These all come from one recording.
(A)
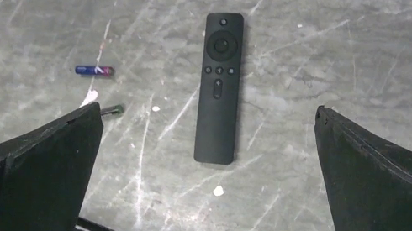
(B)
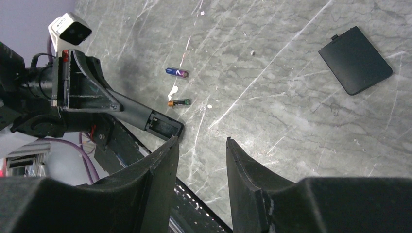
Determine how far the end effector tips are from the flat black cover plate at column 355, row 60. 16.6 centimeters
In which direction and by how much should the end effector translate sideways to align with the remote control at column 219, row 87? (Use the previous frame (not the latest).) right 0.5 centimeters
